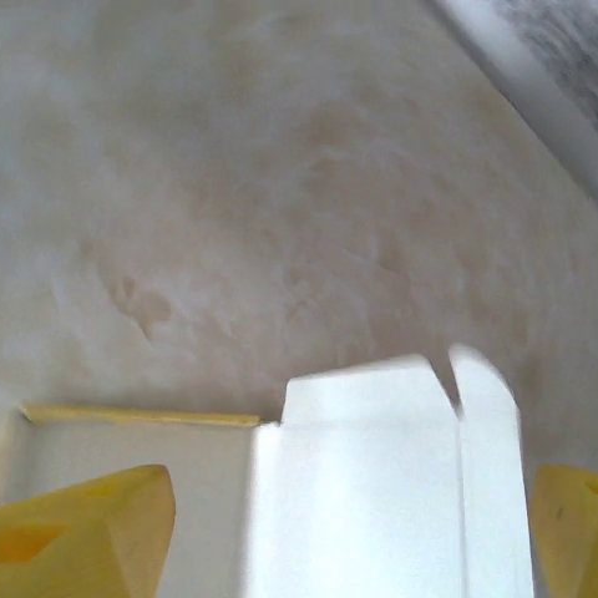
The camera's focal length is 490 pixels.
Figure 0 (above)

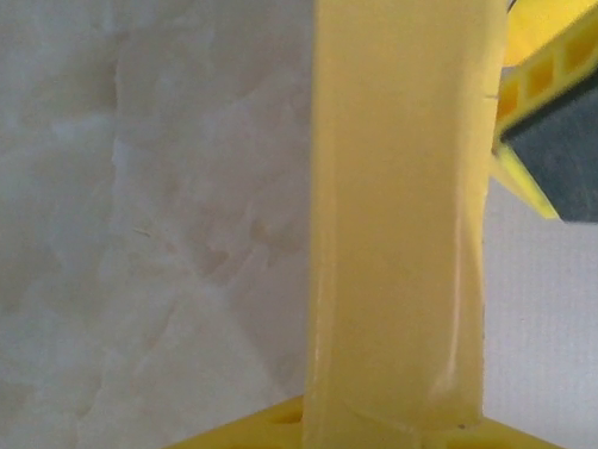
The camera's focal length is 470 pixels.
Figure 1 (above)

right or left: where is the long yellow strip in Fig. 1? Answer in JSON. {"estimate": "right"}
